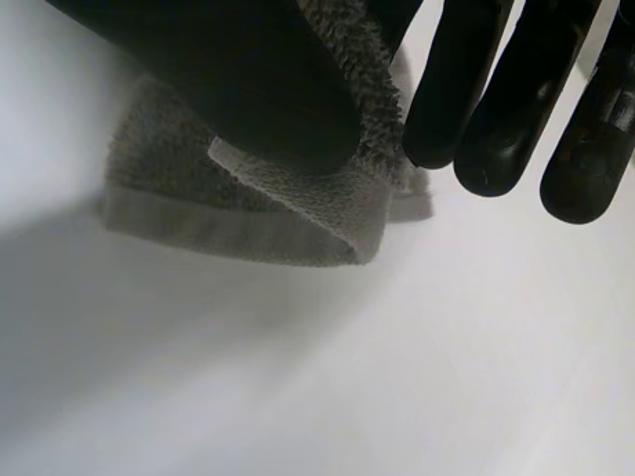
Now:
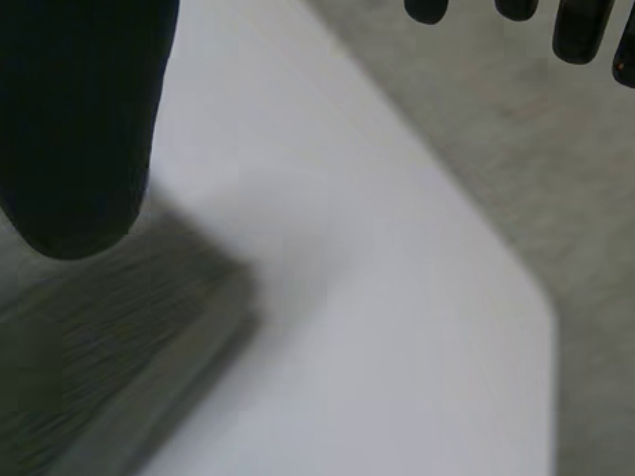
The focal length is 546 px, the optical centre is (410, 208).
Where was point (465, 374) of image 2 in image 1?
[597, 335]
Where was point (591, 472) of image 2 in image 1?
out of view
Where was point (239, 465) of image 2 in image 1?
[404, 359]
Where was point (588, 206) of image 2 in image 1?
out of view
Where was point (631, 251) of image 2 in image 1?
out of view
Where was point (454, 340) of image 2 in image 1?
[593, 302]
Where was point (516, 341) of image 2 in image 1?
out of view
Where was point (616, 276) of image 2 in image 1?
out of view
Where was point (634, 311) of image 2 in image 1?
out of view
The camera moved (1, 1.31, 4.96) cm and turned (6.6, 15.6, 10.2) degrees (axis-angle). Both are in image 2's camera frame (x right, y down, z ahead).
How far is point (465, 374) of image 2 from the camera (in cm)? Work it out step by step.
Match in image 1: (597, 335)
Lens distortion: small
Corrected for the turn = (597, 335) rotated by (-6.6, -15.6, -10.2) degrees = (469, 372)
Parallax in x = 469 - 465 = 4 px, too small to triangulate
Estimated depth: about 44.3 cm
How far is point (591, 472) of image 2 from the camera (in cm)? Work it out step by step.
Match in image 1: out of view, so can't triangulate
Estimated depth: about 81.7 cm
